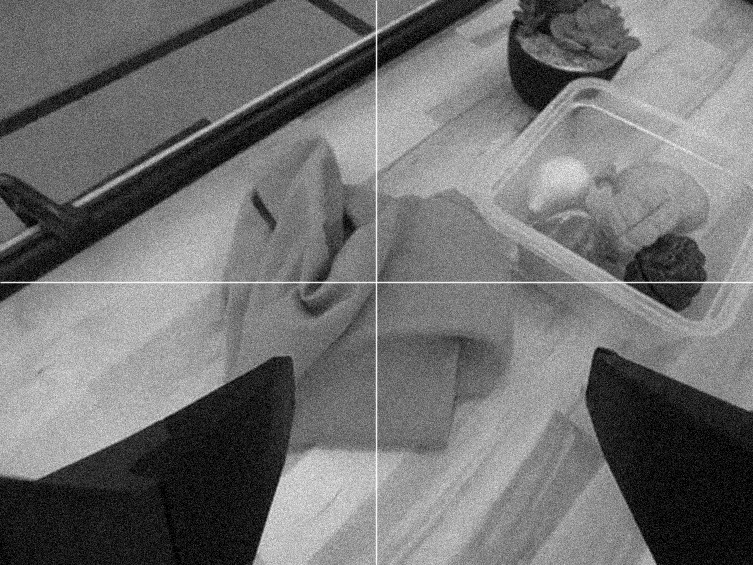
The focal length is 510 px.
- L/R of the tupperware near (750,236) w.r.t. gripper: right
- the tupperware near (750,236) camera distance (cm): 33.5
